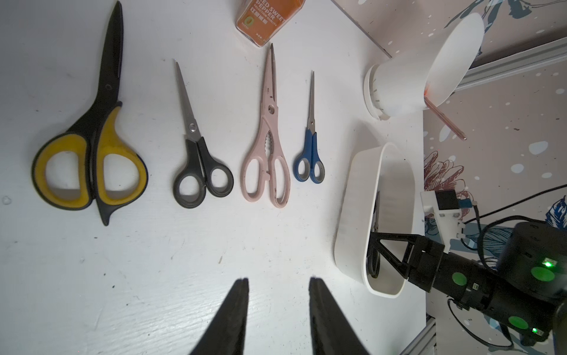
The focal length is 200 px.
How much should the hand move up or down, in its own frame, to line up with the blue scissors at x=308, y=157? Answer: Down by 3.1 cm
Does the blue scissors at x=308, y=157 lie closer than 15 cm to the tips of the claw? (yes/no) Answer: No
